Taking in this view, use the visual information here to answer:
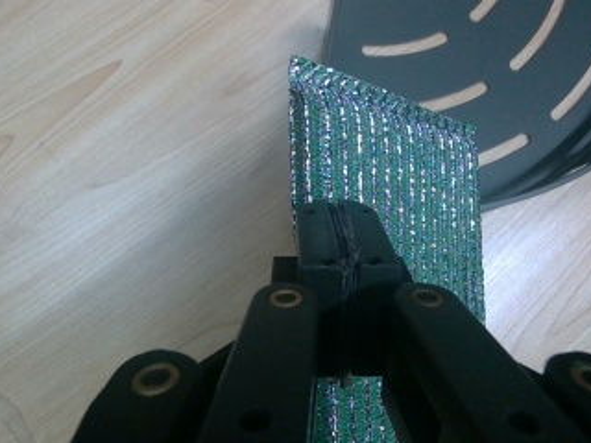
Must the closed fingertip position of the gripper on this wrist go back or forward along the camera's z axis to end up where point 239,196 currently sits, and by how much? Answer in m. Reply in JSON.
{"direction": "forward", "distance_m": 0.110}

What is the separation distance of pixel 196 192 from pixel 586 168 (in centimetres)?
21.2

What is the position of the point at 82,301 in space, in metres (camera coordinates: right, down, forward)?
(-0.110, 0.041, 0.206)

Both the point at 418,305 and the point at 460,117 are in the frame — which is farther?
the point at 460,117

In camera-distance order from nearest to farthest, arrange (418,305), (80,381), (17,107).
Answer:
(418,305) → (80,381) → (17,107)

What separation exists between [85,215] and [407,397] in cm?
19.7

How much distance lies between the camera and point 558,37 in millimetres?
255

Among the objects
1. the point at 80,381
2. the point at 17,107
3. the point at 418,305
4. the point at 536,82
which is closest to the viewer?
the point at 418,305

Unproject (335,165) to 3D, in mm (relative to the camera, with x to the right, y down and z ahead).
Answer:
(14, -20, 140)

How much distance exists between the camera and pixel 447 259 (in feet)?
0.55

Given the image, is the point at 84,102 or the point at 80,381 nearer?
the point at 80,381

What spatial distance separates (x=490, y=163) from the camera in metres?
0.24

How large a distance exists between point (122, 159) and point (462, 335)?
20.5 cm

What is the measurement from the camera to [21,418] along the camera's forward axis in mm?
195

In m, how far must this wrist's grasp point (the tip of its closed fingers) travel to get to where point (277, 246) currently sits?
0.11

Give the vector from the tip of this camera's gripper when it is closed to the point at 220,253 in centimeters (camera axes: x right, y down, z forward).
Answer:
(-5.0, 1.5, 10.4)

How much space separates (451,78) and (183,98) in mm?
161

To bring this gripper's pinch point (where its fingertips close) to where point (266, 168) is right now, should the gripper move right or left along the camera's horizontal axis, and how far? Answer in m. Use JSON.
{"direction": "left", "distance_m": 0.026}

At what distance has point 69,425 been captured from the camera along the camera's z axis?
196 millimetres

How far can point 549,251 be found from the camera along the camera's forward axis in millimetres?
231

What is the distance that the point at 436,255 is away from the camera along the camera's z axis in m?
0.16

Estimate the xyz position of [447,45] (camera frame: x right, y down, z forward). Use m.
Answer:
(0.095, -0.110, 0.248)

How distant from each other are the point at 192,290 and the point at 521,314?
0.18 meters

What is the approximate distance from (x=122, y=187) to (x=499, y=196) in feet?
0.70

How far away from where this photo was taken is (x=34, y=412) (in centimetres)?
19.6

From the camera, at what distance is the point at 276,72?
0.776 feet

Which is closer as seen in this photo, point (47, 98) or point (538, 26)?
point (47, 98)
